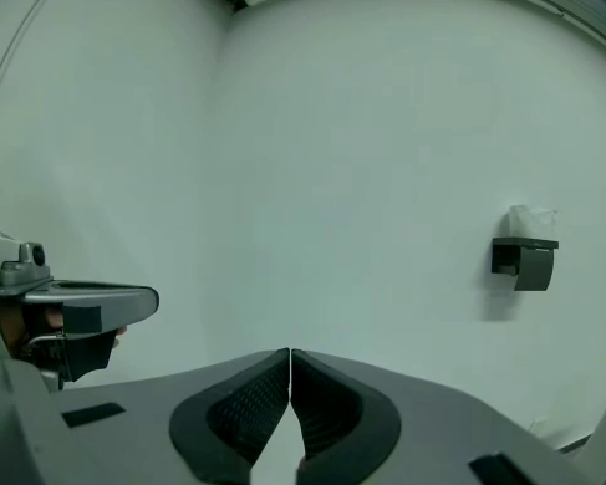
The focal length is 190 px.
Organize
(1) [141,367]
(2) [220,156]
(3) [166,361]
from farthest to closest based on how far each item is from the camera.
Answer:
(2) [220,156] > (3) [166,361] > (1) [141,367]

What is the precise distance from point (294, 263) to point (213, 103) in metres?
0.86

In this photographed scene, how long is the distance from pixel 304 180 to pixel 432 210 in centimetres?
39.6

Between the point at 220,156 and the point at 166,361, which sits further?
the point at 220,156

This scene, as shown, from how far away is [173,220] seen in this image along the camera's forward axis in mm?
627

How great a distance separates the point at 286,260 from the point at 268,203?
209mm

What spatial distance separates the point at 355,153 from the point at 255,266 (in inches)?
19.64

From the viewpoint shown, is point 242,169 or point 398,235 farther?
point 242,169

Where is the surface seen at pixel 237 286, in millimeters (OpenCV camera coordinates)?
(-250, 166, 673)

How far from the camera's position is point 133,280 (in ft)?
1.52

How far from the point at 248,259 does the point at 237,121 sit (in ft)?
1.90

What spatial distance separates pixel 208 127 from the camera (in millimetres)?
752

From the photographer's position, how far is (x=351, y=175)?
55.6 centimetres

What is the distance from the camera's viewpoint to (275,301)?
622mm

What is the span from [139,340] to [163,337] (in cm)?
9.8

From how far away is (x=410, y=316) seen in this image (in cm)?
48.9

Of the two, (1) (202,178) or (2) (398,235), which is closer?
(2) (398,235)

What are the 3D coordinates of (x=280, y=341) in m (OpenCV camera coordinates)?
(-0.078, 0.352, 0.611)

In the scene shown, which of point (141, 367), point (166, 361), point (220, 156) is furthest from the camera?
point (220, 156)

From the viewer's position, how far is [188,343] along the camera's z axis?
2.102ft

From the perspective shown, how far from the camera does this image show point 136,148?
46.4 centimetres

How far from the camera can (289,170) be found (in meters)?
0.62

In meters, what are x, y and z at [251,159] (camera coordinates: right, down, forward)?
(-0.188, -0.313, 0.668)
